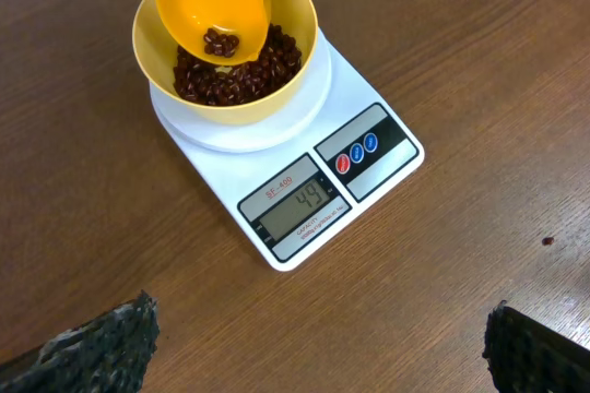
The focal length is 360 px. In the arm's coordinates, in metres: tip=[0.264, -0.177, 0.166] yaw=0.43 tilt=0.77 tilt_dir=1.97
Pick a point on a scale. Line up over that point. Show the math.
Scale: at (298, 168)
Going straight down, the gripper lands at: (319, 315)
Error right in the picture ≈ -0.018 m
Error up in the picture ≈ 0.108 m
Picture right, in the arm's axes = (cos(yaw), sin(yaw)) = (cos(0.43), sin(0.43)) = (0.909, 0.417)
Picture up, in the arm's axes = (-sin(yaw), cos(yaw)) = (-0.417, 0.909)
Move = error right × picture right + error up × picture up = -0.018 × (0.909, 0.417) + 0.108 × (-0.417, 0.909) = (-0.061, 0.091) m
Goal = tip + move = (0.264, -0.177) + (-0.061, 0.091) = (0.203, -0.086) m
Length of the move = √((-0.061)² + 0.091²) = 0.110 m
Lined up before the move (within 0.02 m)? 0.110 ≥ 0.02, so no
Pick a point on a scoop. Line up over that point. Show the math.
Scoop: at (237, 16)
Going straight down, the gripper lands at: (319, 315)
Error right in the picture ≈ -0.056 m
Error up in the picture ≈ 0.184 m
Picture right, in the arm's axes = (cos(yaw), sin(yaw)) = (cos(0.43), sin(0.43)) = (0.909, 0.417)
Picture up, in the arm's axes = (-sin(yaw), cos(yaw)) = (-0.417, 0.909)
Move = error right × picture right + error up × picture up = -0.056 × (0.909, 0.417) + 0.184 × (-0.417, 0.909) = (-0.128, 0.144) m
Goal = tip + move = (0.264, -0.177) + (-0.128, 0.144) = (0.136, -0.033) m
Length of the move = √((-0.128)² + 0.144²) = 0.193 m
Lined up before the move (within 0.02 m)? 0.193 ≥ 0.02, so no
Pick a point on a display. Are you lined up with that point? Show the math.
Display: at (308, 198)
Going straight down, the gripper lands at: (319, 315)
Error right in the picture ≈ -0.009 m
Error up in the picture ≈ 0.086 m
Picture right, in the arm's axes = (cos(yaw), sin(yaw)) = (cos(0.43), sin(0.43)) = (0.909, 0.417)
Picture up, in the arm's axes = (-sin(yaw), cos(yaw)) = (-0.417, 0.909)
Move = error right × picture right + error up × picture up = -0.009 × (0.909, 0.417) + 0.086 × (-0.417, 0.909) = (-0.044, 0.074) m
Goal = tip + move = (0.264, -0.177) + (-0.044, 0.074) = (0.220, -0.103) m
Length of the move = √((-0.044)² + 0.074²) = 0.086 m
Lined up (within 0.02 m)? 0.086 ≥ 0.02, so no
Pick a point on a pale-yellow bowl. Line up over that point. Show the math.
Pale-yellow bowl: at (155, 59)
Going straight down, the gripper lands at: (319, 315)
Error right in the picture ≈ -0.113 m
Error up in the picture ≈ 0.164 m
Picture right, in the arm's axes = (cos(yaw), sin(yaw)) = (cos(0.43), sin(0.43)) = (0.909, 0.417)
Picture up, in the arm's axes = (-sin(yaw), cos(yaw)) = (-0.417, 0.909)
Move = error right × picture right + error up × picture up = -0.113 × (0.909, 0.417) + 0.164 × (-0.417, 0.909) = (-0.171, 0.102) m
Goal = tip + move = (0.264, -0.177) + (-0.171, 0.102) = (0.093, -0.075) m
Length of the move = √((-0.171)² + 0.102²) = 0.199 m
Lined up before the move (within 0.02 m)? 0.199 ≥ 0.02, so no
